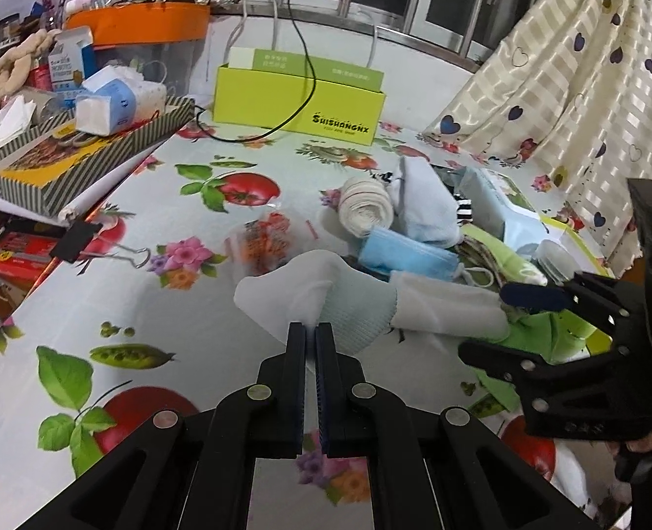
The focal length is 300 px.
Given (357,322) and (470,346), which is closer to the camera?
(357,322)

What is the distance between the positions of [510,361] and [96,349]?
0.785 feet

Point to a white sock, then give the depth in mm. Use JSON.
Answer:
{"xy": [308, 289], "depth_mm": 126}

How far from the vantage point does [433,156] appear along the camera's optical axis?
1.803ft

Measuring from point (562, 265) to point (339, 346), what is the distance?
25.9 centimetres

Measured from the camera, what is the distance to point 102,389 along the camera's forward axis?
0.125 metres

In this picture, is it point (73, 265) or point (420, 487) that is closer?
point (420, 487)

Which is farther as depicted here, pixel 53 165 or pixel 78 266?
pixel 53 165

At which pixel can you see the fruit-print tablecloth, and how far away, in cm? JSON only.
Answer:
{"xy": [191, 319], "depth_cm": 17.7}

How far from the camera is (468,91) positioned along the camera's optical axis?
0.538 metres

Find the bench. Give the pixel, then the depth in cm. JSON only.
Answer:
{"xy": [220, 348], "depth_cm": 16.9}

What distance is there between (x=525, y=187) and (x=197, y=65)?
2.623 feet

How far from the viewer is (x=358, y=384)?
0.271ft

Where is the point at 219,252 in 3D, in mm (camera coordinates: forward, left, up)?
(226, 83, 10)

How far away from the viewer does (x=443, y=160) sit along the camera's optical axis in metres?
0.547

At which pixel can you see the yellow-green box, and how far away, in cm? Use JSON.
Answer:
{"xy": [255, 96], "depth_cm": 40.7}

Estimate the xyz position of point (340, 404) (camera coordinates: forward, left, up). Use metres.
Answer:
(0.078, -0.004, -0.039)

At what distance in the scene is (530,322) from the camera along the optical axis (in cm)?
22.0

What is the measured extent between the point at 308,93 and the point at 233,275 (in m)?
0.341

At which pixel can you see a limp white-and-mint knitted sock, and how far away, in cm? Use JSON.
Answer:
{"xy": [333, 299], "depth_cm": 13.1}

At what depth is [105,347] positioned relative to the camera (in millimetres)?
143

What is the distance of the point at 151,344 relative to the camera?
0.156 meters
